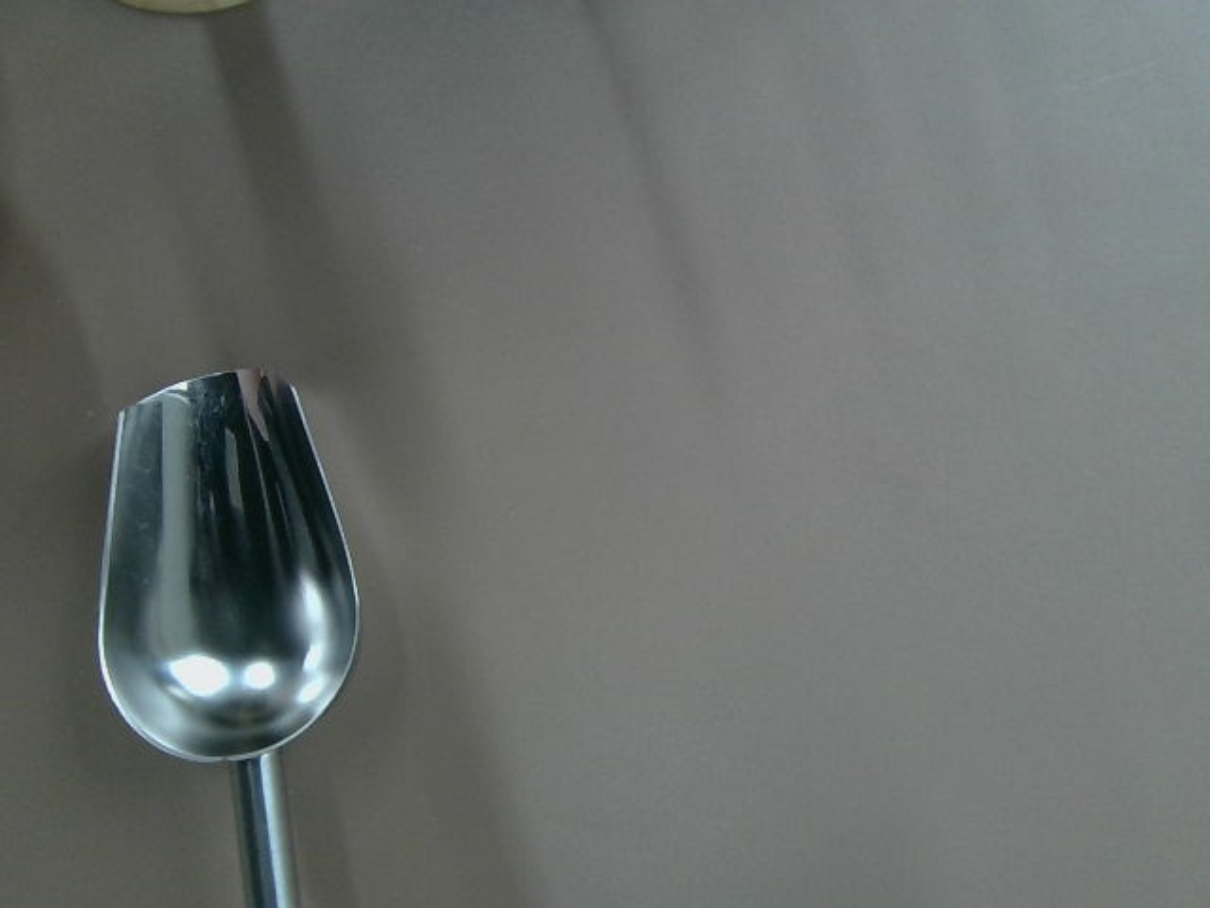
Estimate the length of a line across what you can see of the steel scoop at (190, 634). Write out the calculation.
Physical size: about 9.6 cm
Endpoints: (99, 630), (354, 643)
Size in the image = sqrt((354 - 99)^2 + (643 - 630)^2) = 255 px
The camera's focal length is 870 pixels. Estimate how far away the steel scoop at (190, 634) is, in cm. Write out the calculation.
Distance = focal length * physical size / size in the image = 870 * 9.6 / 255 = 32.8 cm
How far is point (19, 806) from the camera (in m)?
0.368
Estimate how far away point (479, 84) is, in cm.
36.0
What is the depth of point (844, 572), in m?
0.368
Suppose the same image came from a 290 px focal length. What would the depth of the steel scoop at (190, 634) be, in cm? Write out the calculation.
Distance = focal length * physical size / size in the image = 290 * 9.6 / 255 = 10.9 cm
